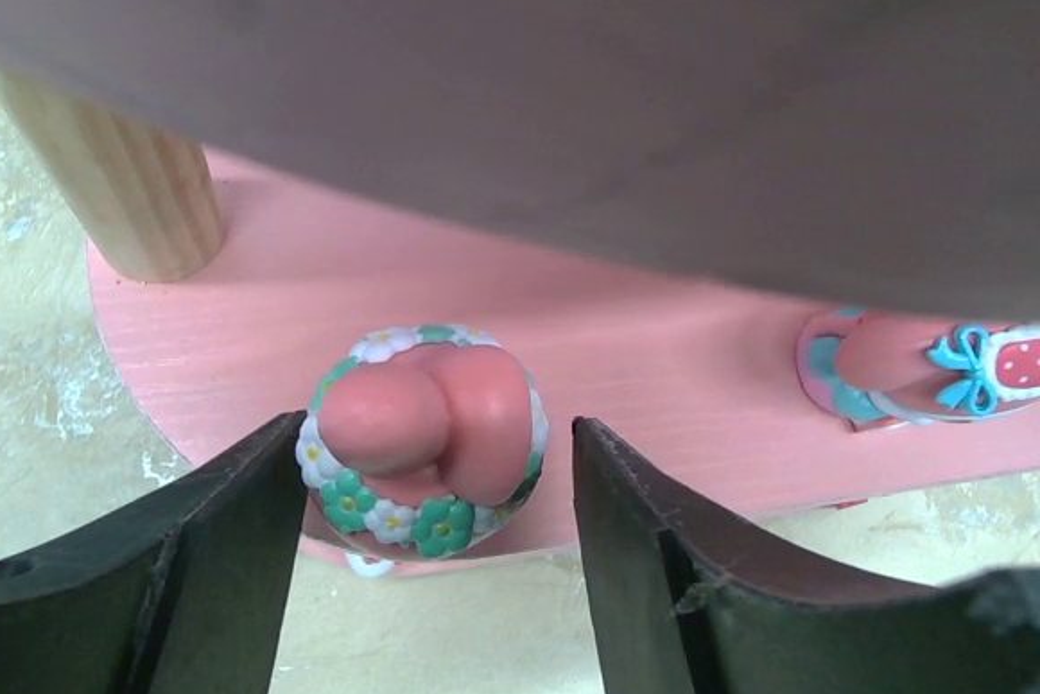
**whats closer to the camera the bottom board seen at (x=678, y=363) or the small pink flower-rimmed plastic figurine seen at (x=420, y=449)**
The small pink flower-rimmed plastic figurine

**open gripper how much for the small pink flower-rimmed plastic figurine seen at (x=420, y=449)? Use meters.**
0.040 meters

